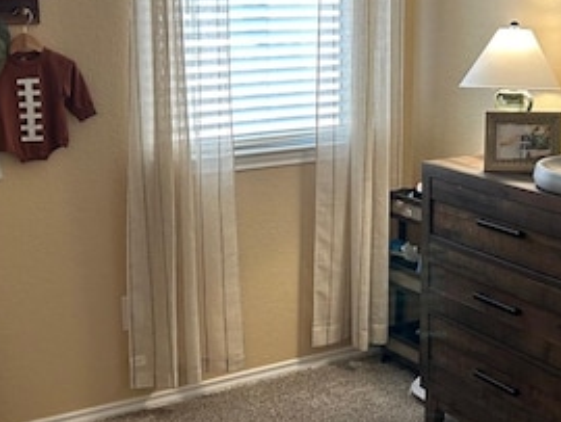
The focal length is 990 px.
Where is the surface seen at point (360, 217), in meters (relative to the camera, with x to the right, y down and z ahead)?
(0.31, 0.02, 3.77)

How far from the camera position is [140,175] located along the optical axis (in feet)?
11.0

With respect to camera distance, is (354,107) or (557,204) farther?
(354,107)

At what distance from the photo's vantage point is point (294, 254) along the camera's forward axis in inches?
149

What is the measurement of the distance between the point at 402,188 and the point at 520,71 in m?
1.00

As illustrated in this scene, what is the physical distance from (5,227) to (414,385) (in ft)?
5.07

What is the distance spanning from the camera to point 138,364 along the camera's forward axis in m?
3.50

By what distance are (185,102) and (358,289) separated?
3.39 feet

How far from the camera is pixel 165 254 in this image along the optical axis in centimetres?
343

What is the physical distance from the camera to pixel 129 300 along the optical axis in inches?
136

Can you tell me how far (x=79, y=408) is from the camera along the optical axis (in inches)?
138

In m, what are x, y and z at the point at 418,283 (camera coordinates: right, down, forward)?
(0.52, 0.27, 3.70)

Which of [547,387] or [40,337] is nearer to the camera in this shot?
[547,387]

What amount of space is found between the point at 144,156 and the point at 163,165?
7cm

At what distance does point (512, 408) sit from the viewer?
2.94 m

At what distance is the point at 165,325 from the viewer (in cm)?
349

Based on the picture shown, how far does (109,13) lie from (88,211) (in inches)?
25.8

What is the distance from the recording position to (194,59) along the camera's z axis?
11.0 ft

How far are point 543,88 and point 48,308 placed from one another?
69.4 inches

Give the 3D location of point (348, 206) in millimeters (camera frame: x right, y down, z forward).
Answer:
(259, -16, 3779)

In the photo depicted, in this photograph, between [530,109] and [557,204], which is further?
[530,109]
